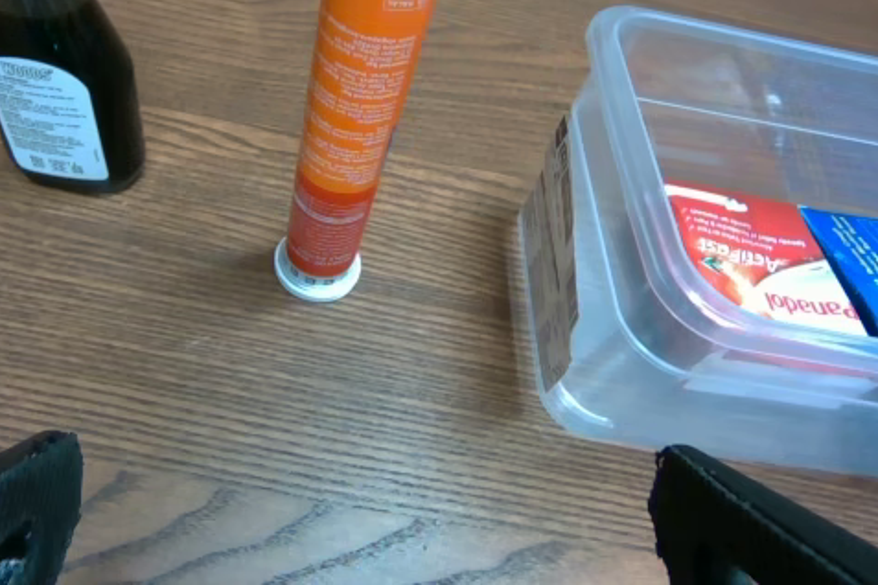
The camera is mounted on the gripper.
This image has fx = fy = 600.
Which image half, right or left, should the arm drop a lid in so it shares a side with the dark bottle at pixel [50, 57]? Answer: left
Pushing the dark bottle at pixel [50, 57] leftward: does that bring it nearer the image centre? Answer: no
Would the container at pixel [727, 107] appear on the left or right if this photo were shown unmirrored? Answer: right
